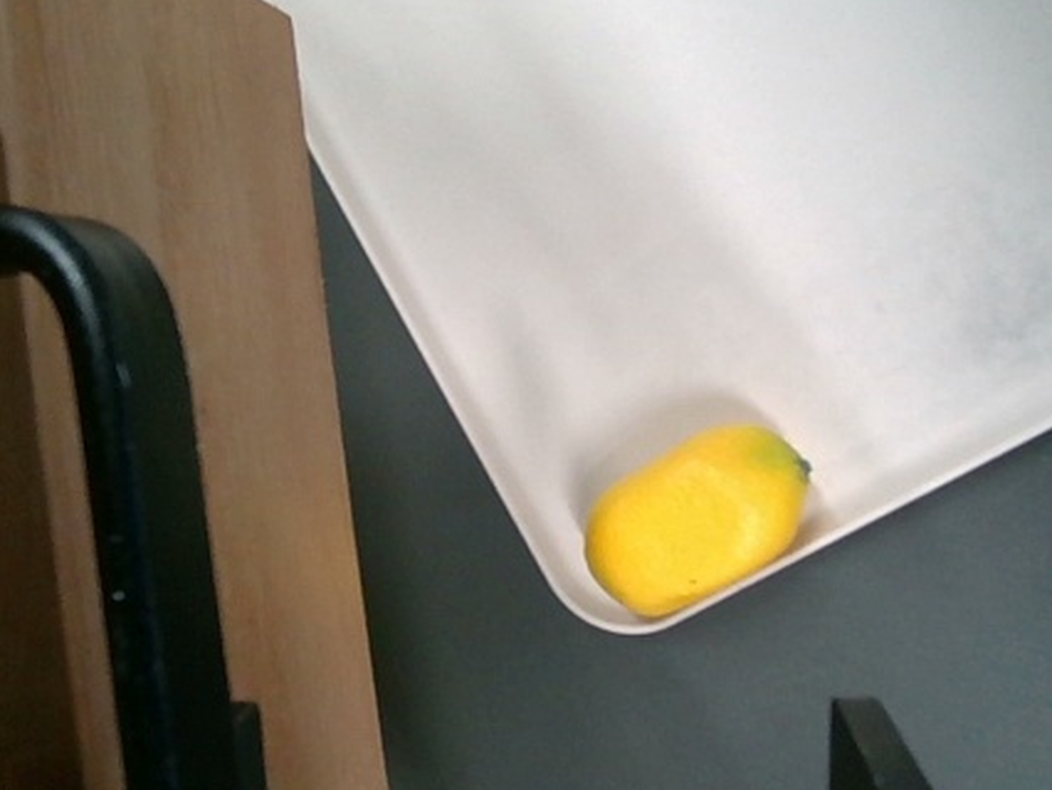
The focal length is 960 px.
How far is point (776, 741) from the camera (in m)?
0.354
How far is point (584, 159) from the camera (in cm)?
35.7
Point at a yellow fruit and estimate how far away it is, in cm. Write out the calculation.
Position in the image: (690, 524)
Endpoints: (599, 578), (800, 458)
Size in pixels = √((800 - 599)² + (578 - 458)²) = 234 px
Physical size ≈ 7.9 cm
Distance = focal length · physical size / size in pixels = 960 · 7.9 / 234 = 32.4 cm
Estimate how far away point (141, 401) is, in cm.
10.3
